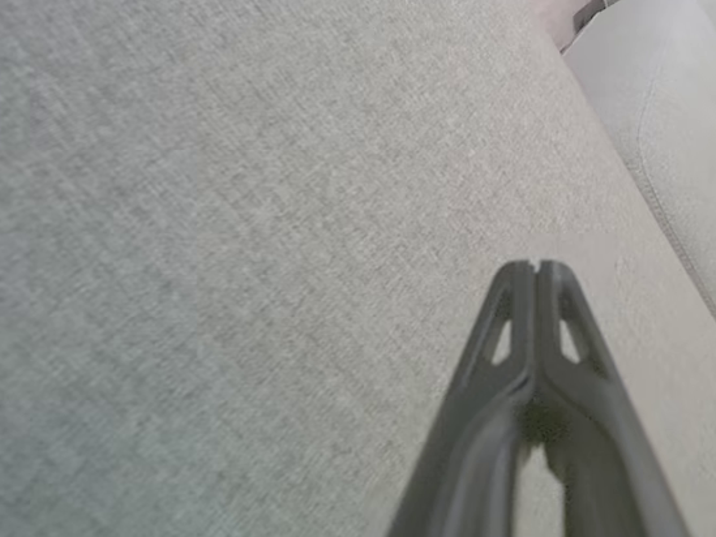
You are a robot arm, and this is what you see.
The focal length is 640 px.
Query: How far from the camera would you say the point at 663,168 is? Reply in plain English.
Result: The point at 663,168 sits 59.4 centimeters from the camera.
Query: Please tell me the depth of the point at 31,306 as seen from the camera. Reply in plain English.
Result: The distance between the camera and the point at 31,306 comes out to 13.1 centimeters.
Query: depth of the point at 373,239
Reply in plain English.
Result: Along the camera's viewing axis, the point at 373,239 is 18.8 centimeters out.
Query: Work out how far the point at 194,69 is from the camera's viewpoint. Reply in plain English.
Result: The depth of the point at 194,69 is 16.8 centimeters.
